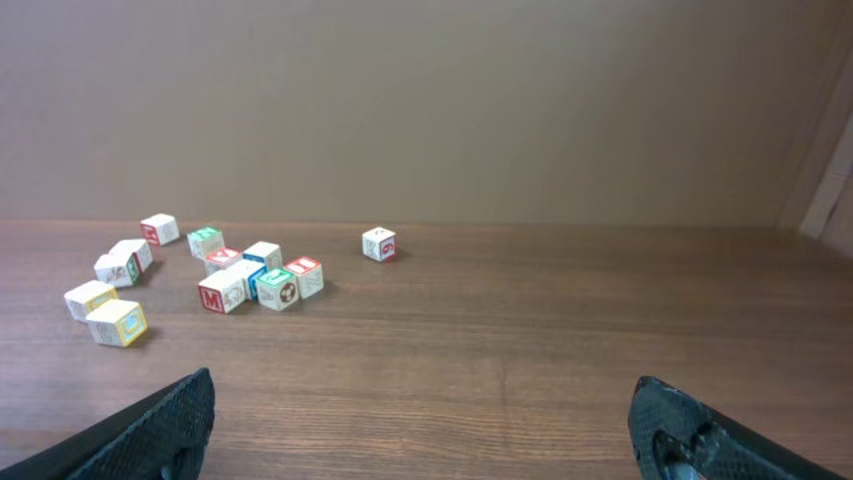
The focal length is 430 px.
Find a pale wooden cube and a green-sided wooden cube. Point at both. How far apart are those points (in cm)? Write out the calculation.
Pale wooden cube: at (116, 322), depth: about 37.4 cm
Green-sided wooden cube: at (276, 282), depth: about 42.9 cm
Difference in the image plane: about 12.6 cm
Depth difference = 42.9 - 37.4 = 5.5 cm
Total distance = sqrt(difference in the image plane^2 + depth difference^2) = sqrt(12.6^2 + 5.5^2) = 13.7 cm
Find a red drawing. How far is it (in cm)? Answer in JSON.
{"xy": [211, 298], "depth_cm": 42.8}
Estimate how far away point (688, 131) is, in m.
0.58
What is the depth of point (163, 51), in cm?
54.5
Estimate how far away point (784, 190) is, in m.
0.61
